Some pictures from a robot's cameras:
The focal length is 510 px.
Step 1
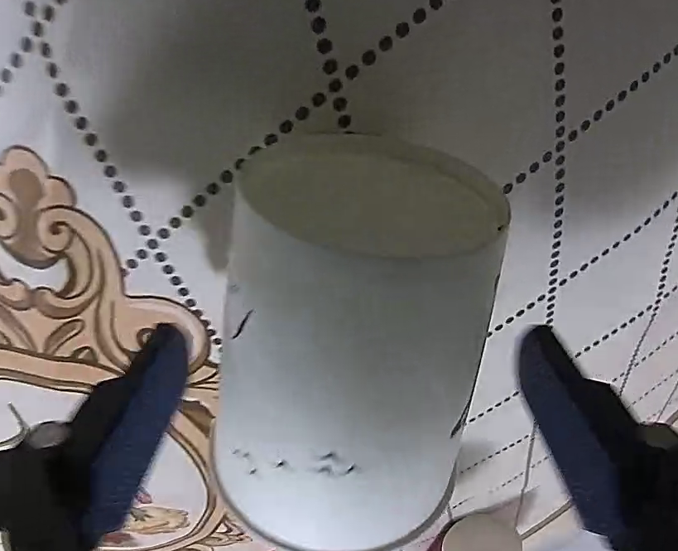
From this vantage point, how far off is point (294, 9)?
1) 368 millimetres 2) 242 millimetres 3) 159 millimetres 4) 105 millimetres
4) 105 millimetres
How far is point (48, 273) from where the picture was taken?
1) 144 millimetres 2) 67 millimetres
1) 144 millimetres
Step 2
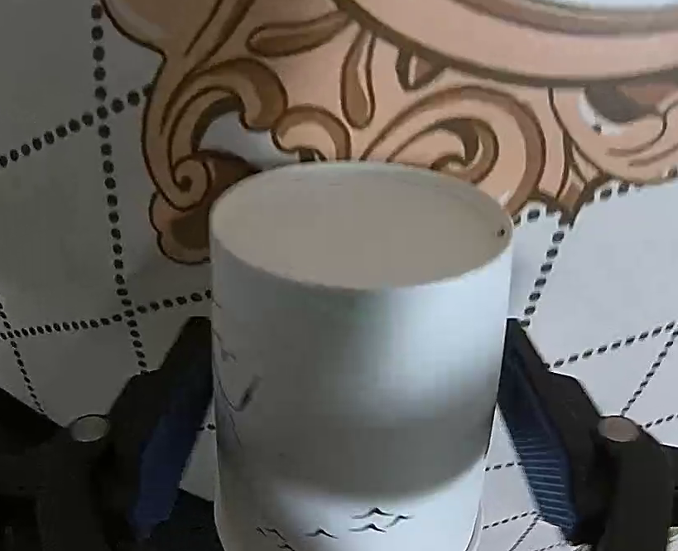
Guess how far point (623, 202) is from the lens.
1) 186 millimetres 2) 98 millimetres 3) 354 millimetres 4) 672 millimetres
2) 98 millimetres
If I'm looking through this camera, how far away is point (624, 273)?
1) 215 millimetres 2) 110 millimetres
2) 110 millimetres
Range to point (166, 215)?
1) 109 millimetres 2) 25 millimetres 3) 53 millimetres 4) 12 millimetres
1) 109 millimetres
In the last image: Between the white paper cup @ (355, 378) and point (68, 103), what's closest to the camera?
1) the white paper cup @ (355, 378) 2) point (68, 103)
1) the white paper cup @ (355, 378)
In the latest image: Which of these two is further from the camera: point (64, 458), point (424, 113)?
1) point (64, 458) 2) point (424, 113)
2) point (424, 113)
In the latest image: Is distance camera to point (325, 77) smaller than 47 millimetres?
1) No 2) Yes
1) No
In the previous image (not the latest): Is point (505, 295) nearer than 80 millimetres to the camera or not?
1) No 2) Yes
1) No
